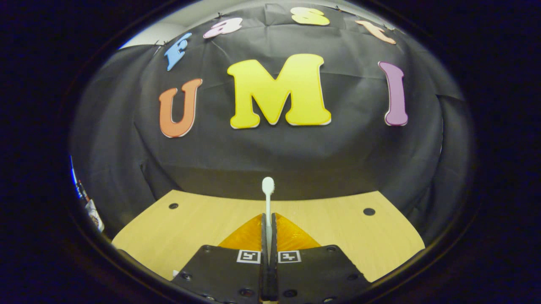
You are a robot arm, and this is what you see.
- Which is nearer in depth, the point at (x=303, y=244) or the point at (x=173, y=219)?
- The point at (x=303, y=244)
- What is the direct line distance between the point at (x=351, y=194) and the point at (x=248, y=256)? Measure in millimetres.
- 608 mm
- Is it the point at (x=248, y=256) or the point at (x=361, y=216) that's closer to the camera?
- The point at (x=248, y=256)
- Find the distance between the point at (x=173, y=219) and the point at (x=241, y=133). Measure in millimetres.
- 485 mm
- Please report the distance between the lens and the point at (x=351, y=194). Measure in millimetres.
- 534 mm
